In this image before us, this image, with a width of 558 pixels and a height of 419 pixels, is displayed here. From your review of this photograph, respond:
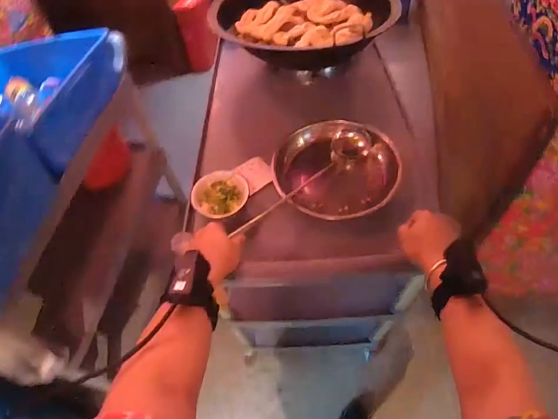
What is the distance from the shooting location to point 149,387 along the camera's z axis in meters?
0.274

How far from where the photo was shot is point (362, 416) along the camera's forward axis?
1.240 metres

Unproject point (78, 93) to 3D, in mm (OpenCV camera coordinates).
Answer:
(-479, -274, 740)

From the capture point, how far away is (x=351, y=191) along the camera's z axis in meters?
0.734

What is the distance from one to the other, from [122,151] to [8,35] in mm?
681

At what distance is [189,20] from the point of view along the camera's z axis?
1.982m

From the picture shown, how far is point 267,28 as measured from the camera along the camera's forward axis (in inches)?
34.99

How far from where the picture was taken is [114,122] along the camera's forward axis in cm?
105.6

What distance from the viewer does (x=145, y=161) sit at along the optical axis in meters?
1.223

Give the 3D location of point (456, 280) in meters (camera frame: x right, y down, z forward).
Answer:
(0.213, 0.087, 0.391)

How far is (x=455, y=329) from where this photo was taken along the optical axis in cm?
35.8

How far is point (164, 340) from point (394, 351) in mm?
1224

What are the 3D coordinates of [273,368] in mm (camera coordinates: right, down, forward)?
(-8, 609, 1292)

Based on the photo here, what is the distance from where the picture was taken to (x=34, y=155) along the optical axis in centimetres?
64.2
